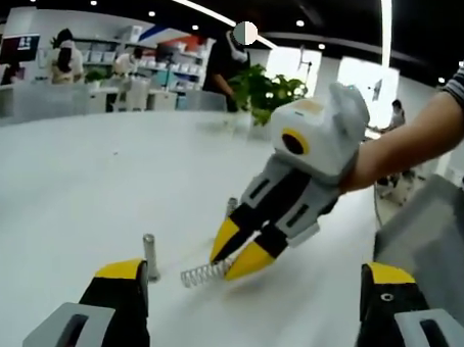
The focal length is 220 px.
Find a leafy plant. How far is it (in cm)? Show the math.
Pixel: (261, 94)
Edge pixels: (238, 108), (285, 76)
Size in pixels = sqrt((285 - 238)^2 + (108 - 76)^2) = 57 px
True size ≈ 25.2 cm
Distance from the camera = focal length * true size / size in pixels = 220 * 25.2 / 57 = 97.3 cm
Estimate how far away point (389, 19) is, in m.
2.093
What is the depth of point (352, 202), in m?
0.482
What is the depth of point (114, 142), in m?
0.538
